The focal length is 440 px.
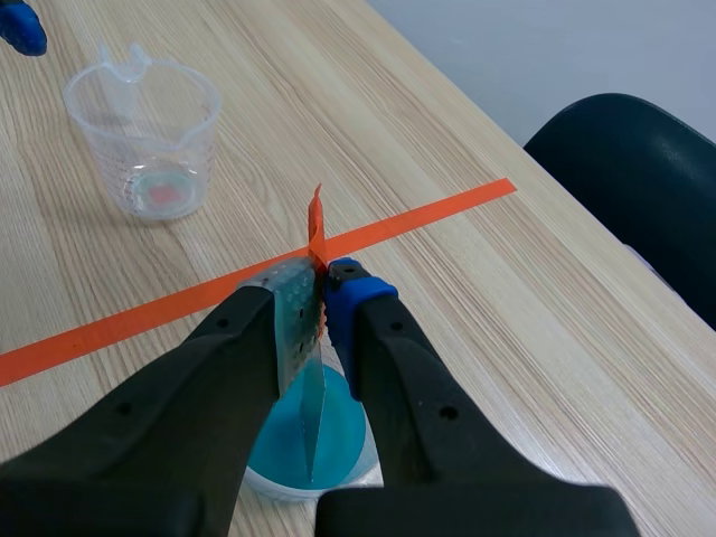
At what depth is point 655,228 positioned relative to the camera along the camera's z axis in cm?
50.2

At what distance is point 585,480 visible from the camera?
0.299 metres

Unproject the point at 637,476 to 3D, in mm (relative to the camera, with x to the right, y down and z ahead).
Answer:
(195, 151, 310)

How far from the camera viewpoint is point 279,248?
1.139 ft

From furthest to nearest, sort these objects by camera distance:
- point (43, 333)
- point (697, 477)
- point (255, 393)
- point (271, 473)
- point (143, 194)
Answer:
point (697, 477) > point (143, 194) > point (43, 333) > point (271, 473) > point (255, 393)

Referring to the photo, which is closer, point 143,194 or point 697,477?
point 143,194

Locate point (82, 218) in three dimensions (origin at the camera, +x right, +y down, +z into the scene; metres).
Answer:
(-0.209, -0.035, 0.321)

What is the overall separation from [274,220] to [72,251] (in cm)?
14.6

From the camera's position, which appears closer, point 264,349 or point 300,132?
point 264,349

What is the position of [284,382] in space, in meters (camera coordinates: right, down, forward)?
(-0.021, 0.030, 0.114)

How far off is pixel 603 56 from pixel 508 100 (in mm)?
202

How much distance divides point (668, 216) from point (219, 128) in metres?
0.492

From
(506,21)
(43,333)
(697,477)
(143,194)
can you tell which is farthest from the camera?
(506,21)

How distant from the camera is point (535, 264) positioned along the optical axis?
1.346 feet

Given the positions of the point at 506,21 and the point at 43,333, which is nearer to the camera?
the point at 43,333

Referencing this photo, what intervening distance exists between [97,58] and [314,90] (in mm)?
217

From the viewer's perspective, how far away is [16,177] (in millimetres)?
328

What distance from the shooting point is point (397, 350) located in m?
0.081

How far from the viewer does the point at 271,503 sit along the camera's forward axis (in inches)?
9.63

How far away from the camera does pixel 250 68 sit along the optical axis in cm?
47.9

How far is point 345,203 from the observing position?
1.297ft

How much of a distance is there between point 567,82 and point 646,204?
22.39 inches
